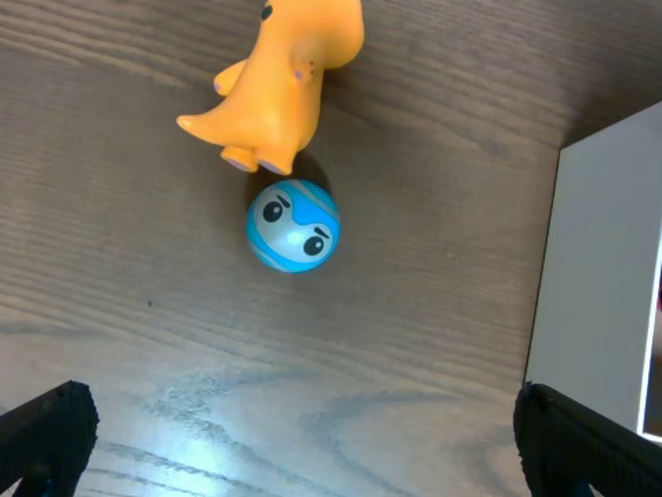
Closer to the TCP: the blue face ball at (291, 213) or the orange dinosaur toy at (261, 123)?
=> The blue face ball is nearer.
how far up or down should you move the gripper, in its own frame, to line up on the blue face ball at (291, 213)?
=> Move 2.3 cm down.
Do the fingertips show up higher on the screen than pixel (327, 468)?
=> Yes.
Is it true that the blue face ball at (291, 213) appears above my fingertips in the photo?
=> Yes.
